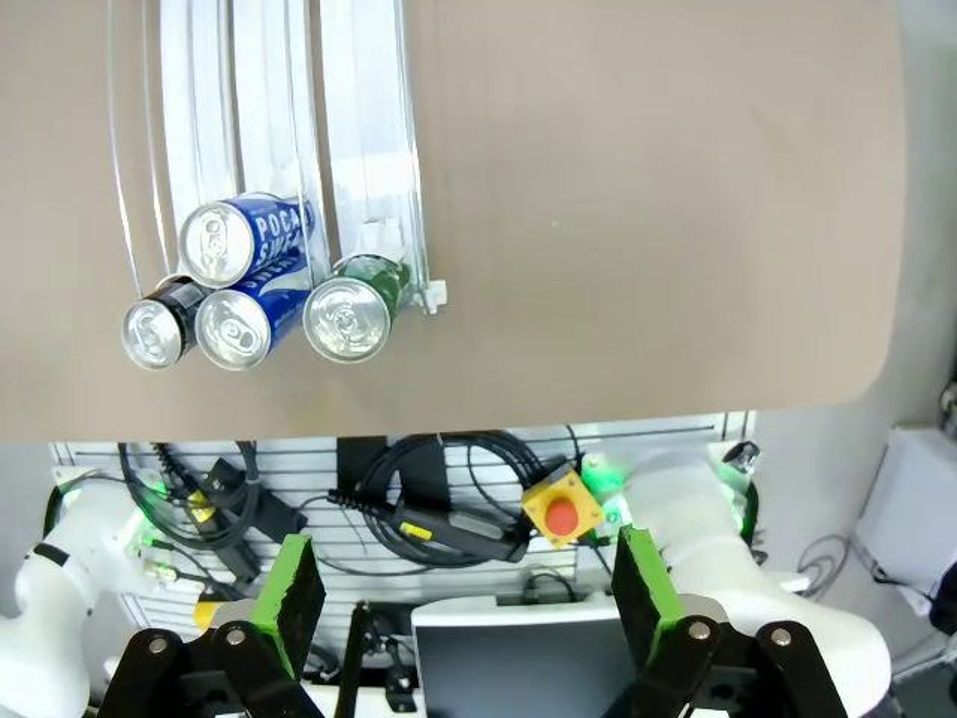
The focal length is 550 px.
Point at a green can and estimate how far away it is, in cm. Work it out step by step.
Position in the image: (350, 313)
Opposite edges: (319, 286), (390, 323)
Span in pixels = sqrt((390 - 319)**2 + (323 - 286)**2) = 80 px
True span ~ 4.7 cm
Depth = focal length * true span / span in pixels = 550 * 4.7 / 80 = 32.3 cm
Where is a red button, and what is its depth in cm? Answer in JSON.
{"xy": [559, 515], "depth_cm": 58.9}
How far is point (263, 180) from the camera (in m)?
0.40
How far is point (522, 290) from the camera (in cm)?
44.8
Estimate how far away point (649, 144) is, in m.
0.40
